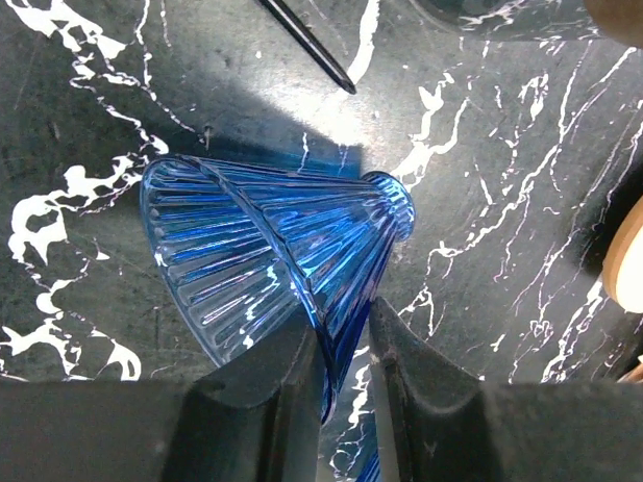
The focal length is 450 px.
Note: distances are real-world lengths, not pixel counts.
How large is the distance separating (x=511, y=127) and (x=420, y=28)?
6.8cm

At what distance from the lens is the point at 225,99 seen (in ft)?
0.51

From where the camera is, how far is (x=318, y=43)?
0.508 feet

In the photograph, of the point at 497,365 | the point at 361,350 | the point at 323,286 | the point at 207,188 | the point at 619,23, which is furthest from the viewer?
the point at 497,365

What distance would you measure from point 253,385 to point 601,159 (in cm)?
23.7

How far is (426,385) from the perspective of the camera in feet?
0.24

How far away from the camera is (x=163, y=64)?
0.475 feet

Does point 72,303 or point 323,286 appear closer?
point 323,286

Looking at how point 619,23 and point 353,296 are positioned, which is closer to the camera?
point 619,23

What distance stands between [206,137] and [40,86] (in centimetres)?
5.0

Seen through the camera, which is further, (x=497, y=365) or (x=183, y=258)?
(x=497, y=365)

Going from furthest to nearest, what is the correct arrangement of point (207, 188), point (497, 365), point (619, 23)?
point (497, 365), point (207, 188), point (619, 23)

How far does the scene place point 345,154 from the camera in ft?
0.60

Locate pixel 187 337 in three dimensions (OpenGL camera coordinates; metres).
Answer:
(-0.060, -0.044, -0.207)

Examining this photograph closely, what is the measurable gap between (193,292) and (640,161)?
250mm

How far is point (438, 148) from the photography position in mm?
195

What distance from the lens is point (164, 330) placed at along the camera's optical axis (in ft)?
0.66

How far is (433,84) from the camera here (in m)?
0.18

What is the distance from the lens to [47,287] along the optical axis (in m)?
0.17

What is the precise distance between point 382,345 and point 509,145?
0.489ft

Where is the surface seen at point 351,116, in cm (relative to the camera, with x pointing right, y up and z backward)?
(1.2, 4.8, -17.4)

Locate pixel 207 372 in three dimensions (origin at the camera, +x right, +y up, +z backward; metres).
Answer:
(-0.055, -0.064, -0.223)

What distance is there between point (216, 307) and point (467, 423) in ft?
0.50
